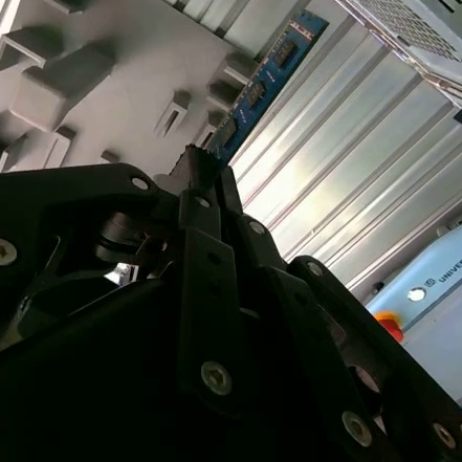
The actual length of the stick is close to 6.0 cm.
